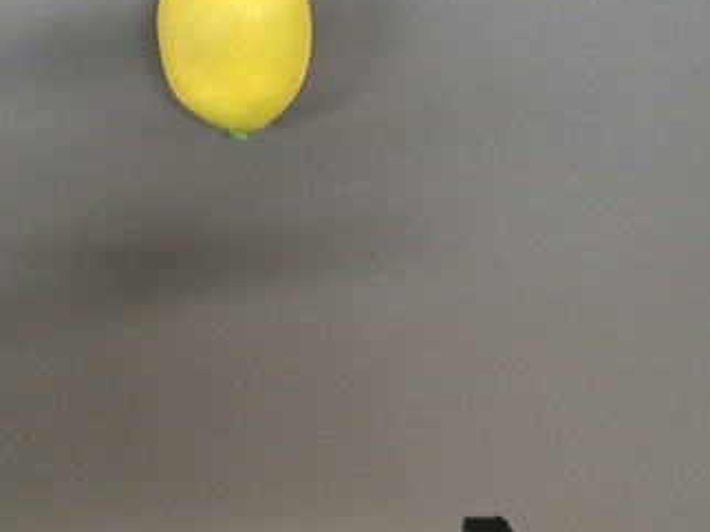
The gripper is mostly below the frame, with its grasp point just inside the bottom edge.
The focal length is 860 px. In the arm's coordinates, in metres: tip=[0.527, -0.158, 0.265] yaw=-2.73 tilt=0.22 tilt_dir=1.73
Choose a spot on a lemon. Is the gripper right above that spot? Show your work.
Lemon: pixel (232, 7)
Where the gripper would land: (272, 166)
Offset right in the picture ≈ -0.014 m
Offset up in the picture ≈ 0.078 m
Picture right, in the arm's axes = (cos(yaw), sin(yaw)) = (cos(-2.73), sin(-2.73)) = (-0.916, -0.400)
Picture up, in the arm's axes = (-sin(yaw), cos(yaw)) = (0.400, -0.916)
Move = offset right * picture right + offset up * picture up = -0.014 * (-0.916, -0.400) + 0.078 * (0.400, -0.916) = (0.044, -0.066) m
Target = tip + move = (0.527, -0.158) + (0.044, -0.066) = (0.571, -0.224) m
Distance to move = sqrt(0.044^2 + (-0.066)^2) = 0.079 m
Lined up (within 0.02 m)? 0.079 >= 0.02, so no
